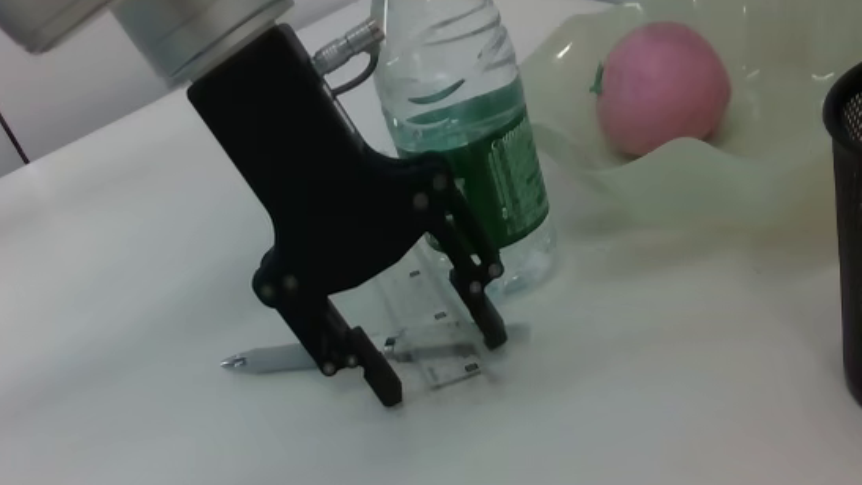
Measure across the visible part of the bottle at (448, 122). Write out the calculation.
True span: about 5.7 cm
Edges: (392, 135), (524, 105)
Span in pixels = sqrt((524 - 392)^2 + (135 - 105)^2) = 135 px
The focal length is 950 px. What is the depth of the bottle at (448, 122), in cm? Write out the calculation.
Depth = focal length * true span / span in pixels = 950 * 5.7 / 135 = 40.1 cm
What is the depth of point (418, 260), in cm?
49.7
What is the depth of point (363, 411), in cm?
41.3
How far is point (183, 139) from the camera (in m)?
0.752
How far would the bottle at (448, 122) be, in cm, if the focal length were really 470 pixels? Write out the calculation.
Depth = focal length * true span / span in pixels = 470 * 5.7 / 135 = 19.8 cm
